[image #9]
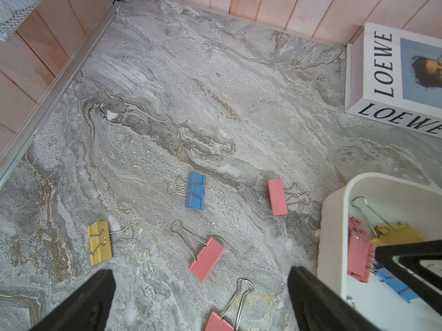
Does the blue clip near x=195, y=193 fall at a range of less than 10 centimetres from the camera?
No.
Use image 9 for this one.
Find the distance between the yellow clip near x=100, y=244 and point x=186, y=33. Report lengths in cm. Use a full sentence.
A string stretched from the yellow clip near x=100, y=244 to point x=186, y=33 would measure 40.0 centimetres.
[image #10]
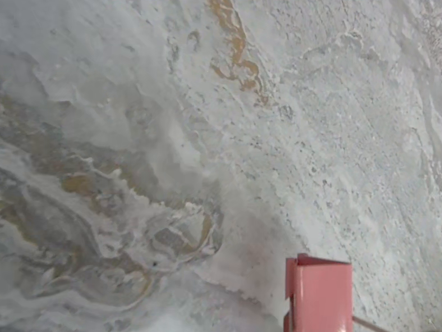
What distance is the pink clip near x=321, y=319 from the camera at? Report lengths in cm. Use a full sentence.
In camera coordinates, the pink clip near x=321, y=319 has a depth of 10.7 centimetres.
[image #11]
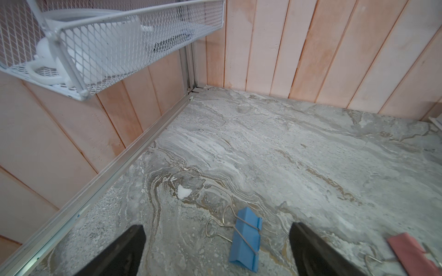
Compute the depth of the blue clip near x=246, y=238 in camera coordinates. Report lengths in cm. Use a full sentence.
Measured from the camera, the blue clip near x=246, y=238 is 15.9 centimetres away.
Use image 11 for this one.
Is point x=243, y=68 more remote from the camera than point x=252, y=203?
Yes.
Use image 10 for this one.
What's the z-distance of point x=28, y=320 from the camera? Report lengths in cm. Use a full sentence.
The depth of point x=28, y=320 is 12.1 centimetres.
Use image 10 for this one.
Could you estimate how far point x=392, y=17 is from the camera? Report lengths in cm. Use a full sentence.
Measured from the camera, point x=392, y=17 is 18.6 centimetres away.
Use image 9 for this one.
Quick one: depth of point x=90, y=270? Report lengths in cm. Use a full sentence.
Point x=90, y=270 appears at a camera distance of 23.3 centimetres.
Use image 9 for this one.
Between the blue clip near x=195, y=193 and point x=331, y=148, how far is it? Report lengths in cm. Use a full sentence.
The direct distance between point x=331, y=148 and the blue clip near x=195, y=193 works out to 24.5 centimetres.
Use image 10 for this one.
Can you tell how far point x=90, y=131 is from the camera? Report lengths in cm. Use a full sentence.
The image puts point x=90, y=131 at a depth of 12.7 centimetres.
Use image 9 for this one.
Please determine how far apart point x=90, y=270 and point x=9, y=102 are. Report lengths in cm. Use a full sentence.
Measured point to point, point x=90, y=270 and point x=9, y=102 are 32.4 centimetres apart.
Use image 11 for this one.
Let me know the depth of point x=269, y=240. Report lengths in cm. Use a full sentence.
The range from the camera to point x=269, y=240 is 17.0 centimetres.
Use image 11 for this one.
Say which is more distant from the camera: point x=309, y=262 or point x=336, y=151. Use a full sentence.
Seen from the camera, of point x=309, y=262 and point x=336, y=151 the further one is point x=336, y=151.
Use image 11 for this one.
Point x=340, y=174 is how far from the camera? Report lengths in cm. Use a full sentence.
Along the camera's viewing axis, point x=340, y=174 is 22.7 centimetres out.
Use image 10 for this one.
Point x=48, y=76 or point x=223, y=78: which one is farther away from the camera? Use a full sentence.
For point x=48, y=76 versus point x=223, y=78, the deeper object is point x=223, y=78.
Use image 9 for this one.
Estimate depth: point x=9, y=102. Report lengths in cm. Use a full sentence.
From the lens, point x=9, y=102 is about 29.7 centimetres away.
